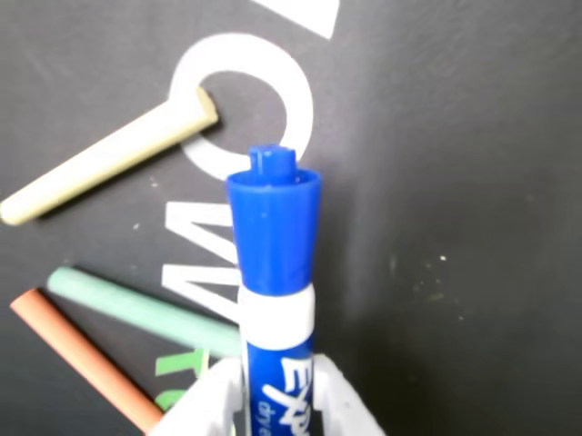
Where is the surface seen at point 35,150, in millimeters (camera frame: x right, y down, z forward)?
(-80, -23, 99)

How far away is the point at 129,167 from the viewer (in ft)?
0.316

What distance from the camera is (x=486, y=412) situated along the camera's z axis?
111mm

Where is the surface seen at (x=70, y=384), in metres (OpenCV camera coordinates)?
(-0.102, 0.075, 0.146)

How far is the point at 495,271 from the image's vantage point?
3.55 inches

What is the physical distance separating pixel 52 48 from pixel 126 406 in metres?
0.132

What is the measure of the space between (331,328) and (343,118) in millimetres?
68

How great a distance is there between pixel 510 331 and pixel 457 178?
5.4 centimetres

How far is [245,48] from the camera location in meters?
0.078

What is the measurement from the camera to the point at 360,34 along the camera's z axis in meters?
0.073

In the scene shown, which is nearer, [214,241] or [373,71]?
[373,71]

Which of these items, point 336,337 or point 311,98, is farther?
point 336,337

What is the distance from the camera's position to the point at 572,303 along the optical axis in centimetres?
9.0

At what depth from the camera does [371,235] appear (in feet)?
0.302

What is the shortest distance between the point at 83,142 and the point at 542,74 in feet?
0.400

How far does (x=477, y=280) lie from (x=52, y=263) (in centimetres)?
14.5

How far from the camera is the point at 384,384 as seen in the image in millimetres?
114

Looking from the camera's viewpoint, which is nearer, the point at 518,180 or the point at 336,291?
the point at 518,180

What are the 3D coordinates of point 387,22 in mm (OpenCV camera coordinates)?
(22, -45, 71)

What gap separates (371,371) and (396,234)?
0.054 meters

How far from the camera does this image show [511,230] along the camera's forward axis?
0.279ft
